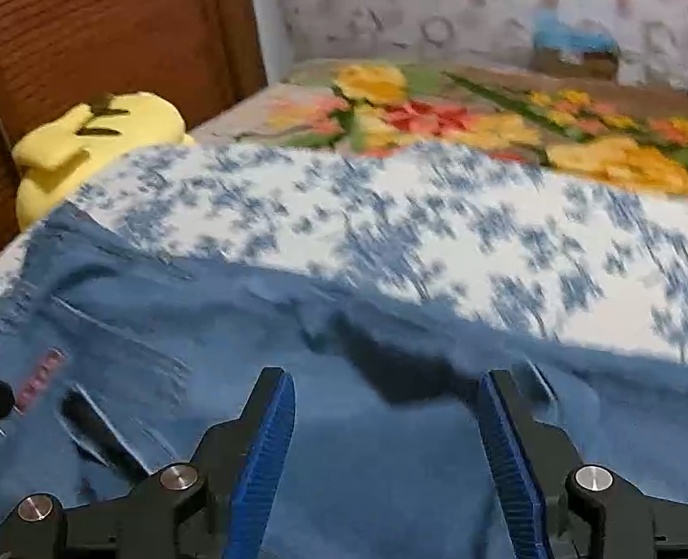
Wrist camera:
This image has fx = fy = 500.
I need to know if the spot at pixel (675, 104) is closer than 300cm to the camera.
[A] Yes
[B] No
A
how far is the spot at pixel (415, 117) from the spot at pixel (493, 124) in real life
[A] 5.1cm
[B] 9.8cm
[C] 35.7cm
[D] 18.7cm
D
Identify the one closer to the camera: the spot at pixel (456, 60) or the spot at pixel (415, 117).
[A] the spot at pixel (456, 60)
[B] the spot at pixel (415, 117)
B
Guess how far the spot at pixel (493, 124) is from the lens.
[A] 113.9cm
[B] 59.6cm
A
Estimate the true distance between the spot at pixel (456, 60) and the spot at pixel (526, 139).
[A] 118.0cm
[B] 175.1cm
A
